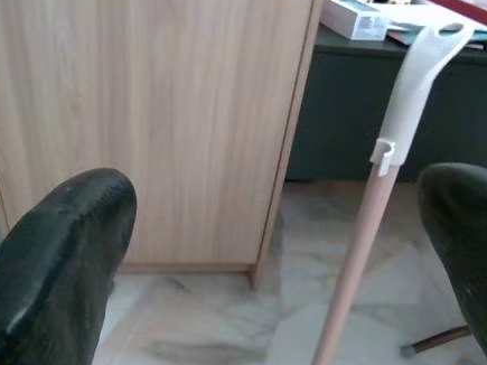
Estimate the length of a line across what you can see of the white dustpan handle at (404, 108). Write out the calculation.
True span ~ 10.3 cm
Edges: (375, 163), (444, 34)
Span in the image = sqrt((444 - 375)**2 + (163 - 34)**2) = 146 px
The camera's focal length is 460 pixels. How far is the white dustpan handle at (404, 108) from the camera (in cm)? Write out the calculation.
Distance = focal length * true span / span in the image = 460 * 10.3 / 146 = 32.5 cm
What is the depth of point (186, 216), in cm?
96.0
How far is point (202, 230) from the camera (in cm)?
98.4
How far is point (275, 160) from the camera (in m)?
0.893
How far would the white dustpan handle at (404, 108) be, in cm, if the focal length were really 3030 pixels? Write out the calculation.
Distance = focal length * true span / span in the image = 3030 * 10.3 / 146 = 213.8 cm
